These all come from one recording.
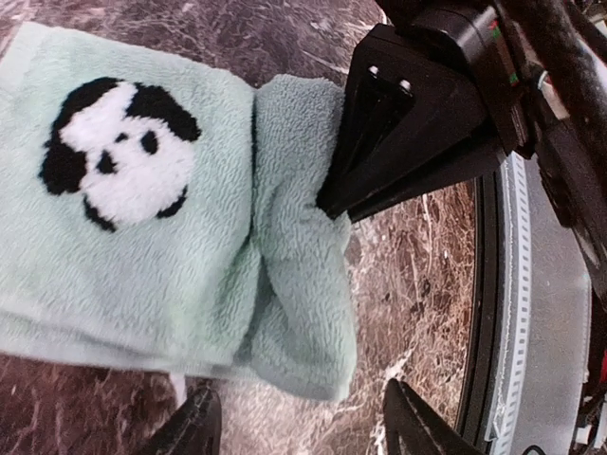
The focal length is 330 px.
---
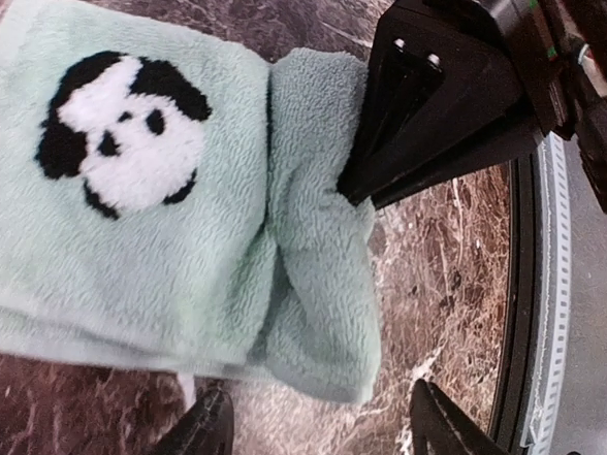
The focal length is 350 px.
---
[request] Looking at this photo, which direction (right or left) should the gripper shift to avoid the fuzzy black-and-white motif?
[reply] Right.
